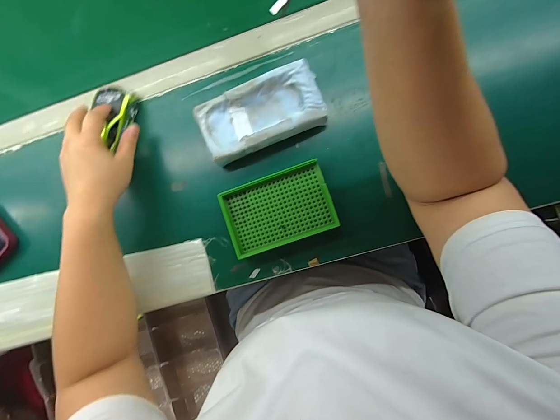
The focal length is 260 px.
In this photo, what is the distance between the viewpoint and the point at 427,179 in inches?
9.09

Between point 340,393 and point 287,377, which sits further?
point 287,377

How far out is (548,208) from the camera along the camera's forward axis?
47.7cm

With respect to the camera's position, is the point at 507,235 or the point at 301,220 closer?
the point at 507,235

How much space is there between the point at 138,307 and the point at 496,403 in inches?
15.71

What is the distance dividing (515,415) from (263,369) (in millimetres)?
200

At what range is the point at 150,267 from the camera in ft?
1.209

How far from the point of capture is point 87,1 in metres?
0.391

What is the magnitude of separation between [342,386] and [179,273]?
251 millimetres

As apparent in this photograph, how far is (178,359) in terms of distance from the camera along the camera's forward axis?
0.621 metres

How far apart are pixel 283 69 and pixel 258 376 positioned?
1.164 ft

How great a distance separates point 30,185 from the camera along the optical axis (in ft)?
1.413

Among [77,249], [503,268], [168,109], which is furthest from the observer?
[168,109]

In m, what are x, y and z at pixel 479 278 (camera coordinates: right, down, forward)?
(0.159, 0.055, 0.204)

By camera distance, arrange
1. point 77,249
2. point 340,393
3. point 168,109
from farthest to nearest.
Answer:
1. point 168,109
2. point 77,249
3. point 340,393

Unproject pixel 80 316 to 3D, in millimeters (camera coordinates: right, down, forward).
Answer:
(-233, 124, 298)

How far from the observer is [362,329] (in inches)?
9.86

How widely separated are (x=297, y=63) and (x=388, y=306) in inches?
11.95

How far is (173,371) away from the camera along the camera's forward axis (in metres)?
0.614

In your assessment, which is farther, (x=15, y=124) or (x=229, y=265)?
(x=15, y=124)

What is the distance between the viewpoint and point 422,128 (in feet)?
0.646

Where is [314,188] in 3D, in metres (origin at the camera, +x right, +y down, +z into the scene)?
(0.045, -0.028, 0.334)

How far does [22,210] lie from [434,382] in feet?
1.944
